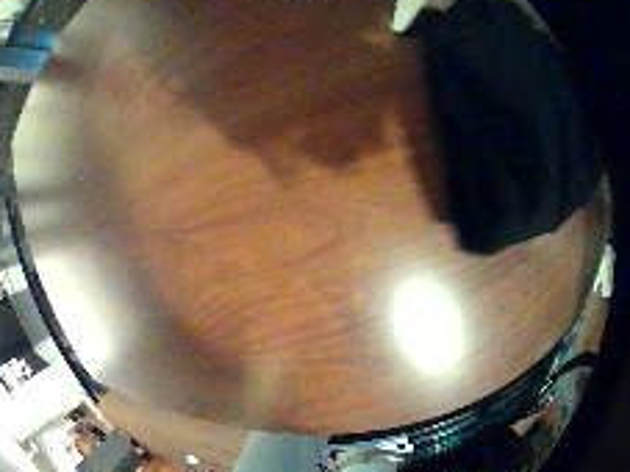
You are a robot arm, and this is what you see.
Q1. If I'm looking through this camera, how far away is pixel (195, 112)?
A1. 0.100 meters

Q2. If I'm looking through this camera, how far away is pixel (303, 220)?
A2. 0.113 meters

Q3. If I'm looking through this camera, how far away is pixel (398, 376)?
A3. 0.134 meters

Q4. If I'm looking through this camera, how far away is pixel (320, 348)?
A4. 0.131 meters

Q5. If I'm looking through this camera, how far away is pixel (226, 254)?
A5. 0.120 meters

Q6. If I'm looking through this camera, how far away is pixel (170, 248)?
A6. 0.122 meters

